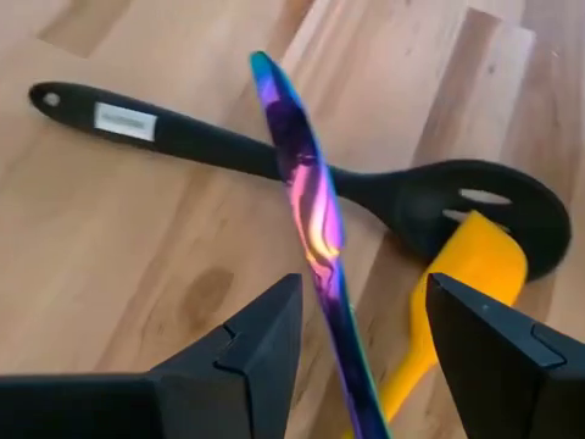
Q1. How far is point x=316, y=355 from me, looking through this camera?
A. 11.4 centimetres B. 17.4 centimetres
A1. B

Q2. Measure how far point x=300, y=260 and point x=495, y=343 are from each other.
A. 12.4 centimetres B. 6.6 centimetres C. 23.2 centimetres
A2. A

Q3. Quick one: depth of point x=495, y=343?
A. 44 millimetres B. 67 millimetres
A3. B

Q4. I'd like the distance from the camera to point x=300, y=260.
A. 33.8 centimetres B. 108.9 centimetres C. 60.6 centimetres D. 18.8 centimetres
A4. D

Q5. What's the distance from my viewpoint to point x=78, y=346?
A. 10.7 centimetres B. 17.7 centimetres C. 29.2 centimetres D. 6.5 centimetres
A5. B

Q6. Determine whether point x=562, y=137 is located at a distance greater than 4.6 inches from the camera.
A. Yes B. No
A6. A

